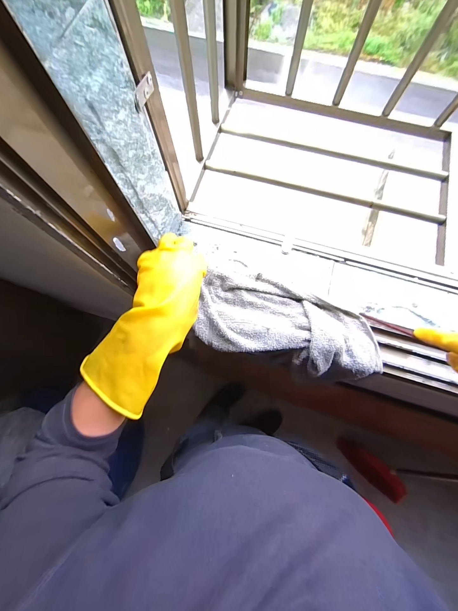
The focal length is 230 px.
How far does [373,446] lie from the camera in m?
1.226

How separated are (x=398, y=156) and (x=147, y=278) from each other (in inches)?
28.15

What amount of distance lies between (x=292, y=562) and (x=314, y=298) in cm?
31.3

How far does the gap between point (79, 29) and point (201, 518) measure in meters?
0.391

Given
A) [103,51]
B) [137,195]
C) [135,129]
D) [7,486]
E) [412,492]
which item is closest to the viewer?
[103,51]

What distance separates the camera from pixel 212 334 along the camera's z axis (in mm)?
371

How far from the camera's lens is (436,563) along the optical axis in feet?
3.322

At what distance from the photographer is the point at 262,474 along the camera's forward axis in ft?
0.767

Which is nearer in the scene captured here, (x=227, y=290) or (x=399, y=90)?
(x=227, y=290)

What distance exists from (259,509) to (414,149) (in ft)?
2.632

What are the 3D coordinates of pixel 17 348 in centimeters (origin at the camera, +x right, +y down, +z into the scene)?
(-116.9, 23.6, 129.6)

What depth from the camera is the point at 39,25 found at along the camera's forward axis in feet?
0.490

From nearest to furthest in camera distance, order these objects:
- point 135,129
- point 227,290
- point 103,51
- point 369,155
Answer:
point 103,51 → point 135,129 → point 227,290 → point 369,155

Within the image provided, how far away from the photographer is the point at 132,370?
0.257 m

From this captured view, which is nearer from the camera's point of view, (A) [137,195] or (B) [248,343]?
(A) [137,195]

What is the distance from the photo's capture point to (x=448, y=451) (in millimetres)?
950

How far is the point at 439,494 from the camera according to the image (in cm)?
100.7

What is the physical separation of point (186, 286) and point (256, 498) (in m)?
0.217

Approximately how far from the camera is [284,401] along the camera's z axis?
1.540 meters

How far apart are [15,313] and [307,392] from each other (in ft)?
5.869

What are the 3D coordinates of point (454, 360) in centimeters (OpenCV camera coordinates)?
(25.7, 6.3, 26.7)

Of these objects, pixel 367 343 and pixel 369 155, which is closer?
pixel 367 343

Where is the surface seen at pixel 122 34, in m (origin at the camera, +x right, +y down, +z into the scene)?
(-0.098, -0.248, 0.214)
